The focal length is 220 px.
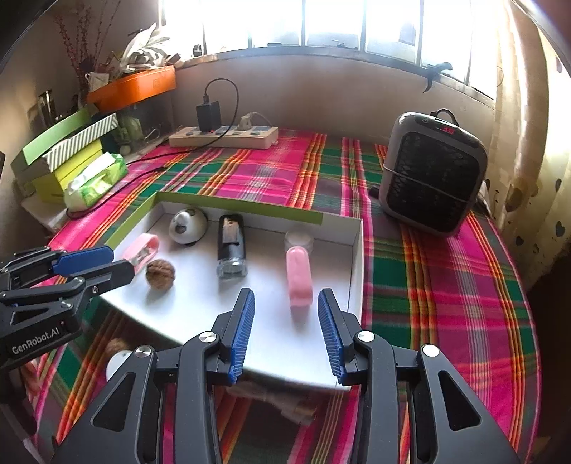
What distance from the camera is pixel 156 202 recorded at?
0.242 m

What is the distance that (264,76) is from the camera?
449 mm

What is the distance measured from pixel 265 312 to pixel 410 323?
4.92 inches

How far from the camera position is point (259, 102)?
1.625 ft

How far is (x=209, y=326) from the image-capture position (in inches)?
6.15

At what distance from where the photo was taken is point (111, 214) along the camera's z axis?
0.267m

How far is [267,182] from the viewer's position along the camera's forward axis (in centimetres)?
31.0

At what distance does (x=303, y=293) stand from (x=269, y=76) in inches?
20.52

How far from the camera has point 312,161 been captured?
36.9 centimetres

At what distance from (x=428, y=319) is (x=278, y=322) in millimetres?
135

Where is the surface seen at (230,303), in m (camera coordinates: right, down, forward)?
(-0.046, 0.059, 0.172)

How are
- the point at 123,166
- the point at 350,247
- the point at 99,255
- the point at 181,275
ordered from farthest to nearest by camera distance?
1. the point at 123,166
2. the point at 350,247
3. the point at 181,275
4. the point at 99,255

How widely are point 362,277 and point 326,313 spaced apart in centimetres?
6.2

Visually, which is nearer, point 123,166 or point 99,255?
point 99,255

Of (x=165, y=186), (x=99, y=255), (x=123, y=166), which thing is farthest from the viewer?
(x=123, y=166)

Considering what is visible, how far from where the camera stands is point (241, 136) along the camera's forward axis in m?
0.400

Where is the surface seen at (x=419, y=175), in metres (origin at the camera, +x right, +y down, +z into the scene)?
(0.142, -0.062, 0.199)

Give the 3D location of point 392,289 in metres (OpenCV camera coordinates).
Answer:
(0.099, 0.053, 0.182)

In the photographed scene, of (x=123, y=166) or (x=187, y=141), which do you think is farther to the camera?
(x=187, y=141)

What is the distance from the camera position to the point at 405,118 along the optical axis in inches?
7.40

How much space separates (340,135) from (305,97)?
0.420ft

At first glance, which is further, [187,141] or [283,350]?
[187,141]

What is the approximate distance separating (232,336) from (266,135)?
39.3 centimetres
